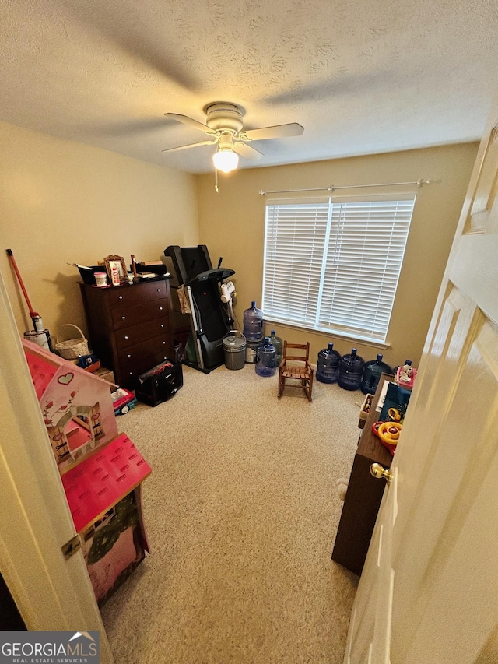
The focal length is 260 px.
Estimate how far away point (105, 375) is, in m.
2.426
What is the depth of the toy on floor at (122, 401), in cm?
239.5
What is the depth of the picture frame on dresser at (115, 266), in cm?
242.8
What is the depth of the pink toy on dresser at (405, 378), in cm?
169.2
